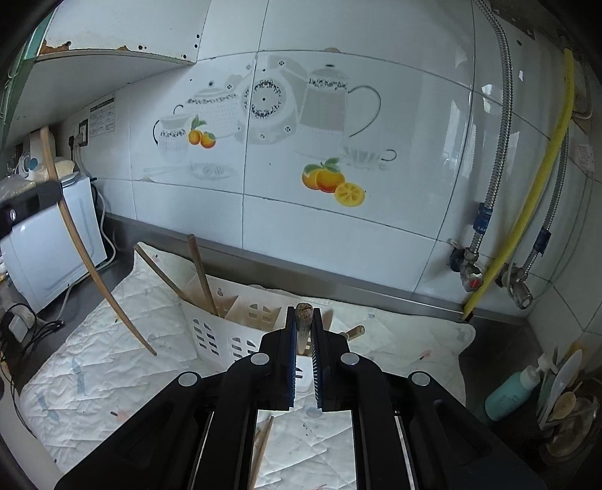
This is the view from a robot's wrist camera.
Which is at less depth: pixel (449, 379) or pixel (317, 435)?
Pixel (317, 435)
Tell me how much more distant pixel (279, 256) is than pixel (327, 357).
Roughly 34.3 centimeters
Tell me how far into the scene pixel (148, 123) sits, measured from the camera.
Roughly 35.5 centimeters
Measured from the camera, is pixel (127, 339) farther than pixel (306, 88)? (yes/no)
Yes
